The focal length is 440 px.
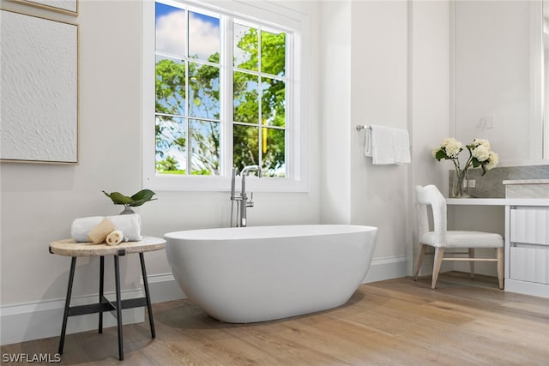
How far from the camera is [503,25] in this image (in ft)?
13.3

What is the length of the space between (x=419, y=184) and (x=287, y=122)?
1.37m

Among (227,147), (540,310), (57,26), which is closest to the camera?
(57,26)

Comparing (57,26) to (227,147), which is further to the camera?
(227,147)

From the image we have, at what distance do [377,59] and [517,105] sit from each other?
130cm

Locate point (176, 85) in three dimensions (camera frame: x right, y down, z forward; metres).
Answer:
(-0.76, -0.76, 3.43)

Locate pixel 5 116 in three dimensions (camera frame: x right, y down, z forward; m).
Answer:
(-1.33, -0.33, 2.19)

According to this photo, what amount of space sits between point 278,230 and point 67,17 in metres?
1.95

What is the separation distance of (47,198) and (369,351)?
179 cm

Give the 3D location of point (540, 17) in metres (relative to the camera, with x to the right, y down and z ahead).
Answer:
(2.26, -1.41, 3.76)

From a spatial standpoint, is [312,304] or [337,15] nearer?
[312,304]

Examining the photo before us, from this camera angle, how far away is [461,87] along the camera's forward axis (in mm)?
4344

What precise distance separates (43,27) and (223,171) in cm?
157

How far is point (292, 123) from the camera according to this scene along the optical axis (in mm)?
3908

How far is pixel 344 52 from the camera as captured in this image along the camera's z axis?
3.74 metres

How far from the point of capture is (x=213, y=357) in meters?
2.00

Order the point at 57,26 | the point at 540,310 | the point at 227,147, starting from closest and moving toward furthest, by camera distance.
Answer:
the point at 57,26, the point at 540,310, the point at 227,147

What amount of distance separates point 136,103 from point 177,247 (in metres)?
0.89

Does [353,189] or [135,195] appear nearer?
[135,195]

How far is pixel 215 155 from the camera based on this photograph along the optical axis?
355cm

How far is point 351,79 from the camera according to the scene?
12.1ft

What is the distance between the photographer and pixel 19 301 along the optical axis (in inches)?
87.4

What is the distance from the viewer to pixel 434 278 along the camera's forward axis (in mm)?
3471
